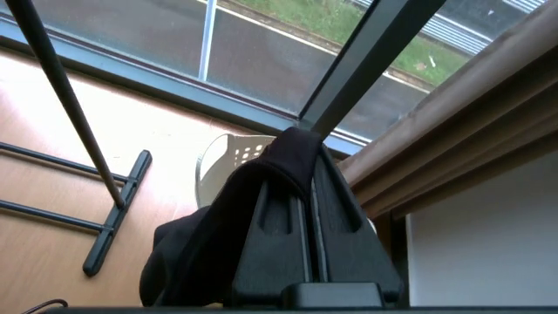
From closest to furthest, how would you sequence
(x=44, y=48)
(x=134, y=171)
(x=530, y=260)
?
(x=44, y=48) → (x=530, y=260) → (x=134, y=171)

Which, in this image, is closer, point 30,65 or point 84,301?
point 84,301

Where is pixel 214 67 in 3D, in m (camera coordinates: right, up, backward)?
(-0.238, 0.341, -1.058)

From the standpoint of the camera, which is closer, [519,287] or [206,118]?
[519,287]

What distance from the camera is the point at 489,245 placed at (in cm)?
74.5

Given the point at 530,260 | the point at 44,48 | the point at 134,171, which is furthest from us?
the point at 134,171

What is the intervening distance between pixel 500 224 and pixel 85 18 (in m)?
1.45

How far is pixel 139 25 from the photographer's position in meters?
0.98

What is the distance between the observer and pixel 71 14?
3.193ft

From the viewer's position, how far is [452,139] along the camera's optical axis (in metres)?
0.77

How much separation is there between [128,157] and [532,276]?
3.844ft

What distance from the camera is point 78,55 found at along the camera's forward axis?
1022mm

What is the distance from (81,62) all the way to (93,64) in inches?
1.55

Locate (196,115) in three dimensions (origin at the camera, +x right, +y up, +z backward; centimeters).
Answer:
(-33.1, 17.5, -115.8)

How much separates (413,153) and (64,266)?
1.03 metres

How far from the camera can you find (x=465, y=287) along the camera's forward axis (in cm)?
77.1

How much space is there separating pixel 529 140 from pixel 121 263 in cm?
113.7

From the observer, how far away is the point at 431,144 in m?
0.81

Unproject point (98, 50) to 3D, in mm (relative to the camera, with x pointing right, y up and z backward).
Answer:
(-681, 413, -1065)

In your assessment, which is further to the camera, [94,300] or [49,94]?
[49,94]

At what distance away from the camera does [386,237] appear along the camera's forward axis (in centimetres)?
113.2

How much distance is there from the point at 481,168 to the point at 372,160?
0.31 m

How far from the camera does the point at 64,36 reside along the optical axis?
1030 mm
